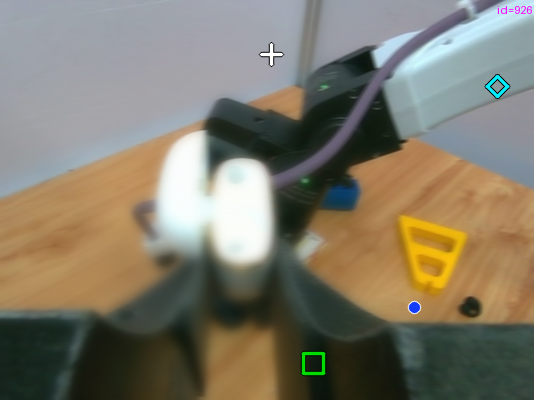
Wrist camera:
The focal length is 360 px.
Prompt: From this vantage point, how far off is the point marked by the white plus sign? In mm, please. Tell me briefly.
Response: Close to 864 mm.

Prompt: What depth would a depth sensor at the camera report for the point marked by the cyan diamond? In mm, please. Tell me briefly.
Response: 231 mm from the camera.

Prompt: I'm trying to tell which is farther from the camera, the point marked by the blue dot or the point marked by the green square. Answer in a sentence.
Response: I think the point marked by the blue dot.

